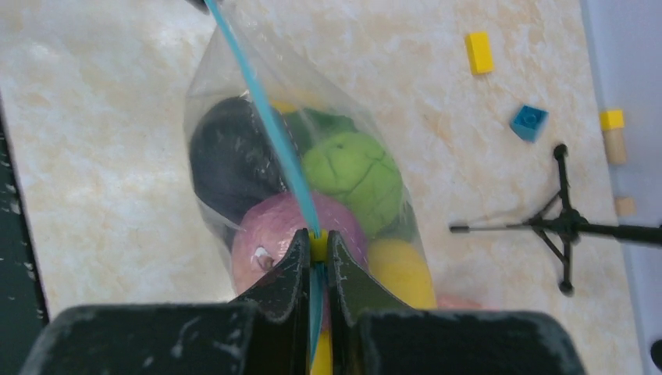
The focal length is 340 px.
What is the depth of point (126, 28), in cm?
34.3
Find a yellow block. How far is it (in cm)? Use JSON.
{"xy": [478, 51], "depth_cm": 41.6}
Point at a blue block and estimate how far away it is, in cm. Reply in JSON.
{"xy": [527, 124], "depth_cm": 42.4}
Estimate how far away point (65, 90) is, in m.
0.332
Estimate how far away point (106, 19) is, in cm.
33.9
